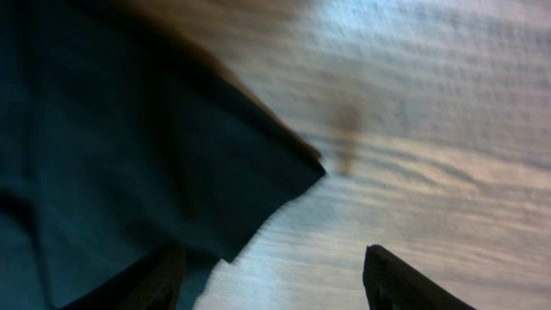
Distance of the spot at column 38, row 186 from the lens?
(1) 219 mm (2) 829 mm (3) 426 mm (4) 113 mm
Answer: (4) 113 mm
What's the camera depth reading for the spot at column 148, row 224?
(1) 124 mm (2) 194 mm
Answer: (1) 124 mm
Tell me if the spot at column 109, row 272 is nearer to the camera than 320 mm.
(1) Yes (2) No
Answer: (1) Yes
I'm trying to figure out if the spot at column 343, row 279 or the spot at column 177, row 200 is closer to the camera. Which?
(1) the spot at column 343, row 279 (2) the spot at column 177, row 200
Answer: (2) the spot at column 177, row 200
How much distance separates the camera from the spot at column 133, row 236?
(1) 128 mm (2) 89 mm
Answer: (1) 128 mm
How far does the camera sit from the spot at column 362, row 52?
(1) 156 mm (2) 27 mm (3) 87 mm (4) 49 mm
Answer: (3) 87 mm
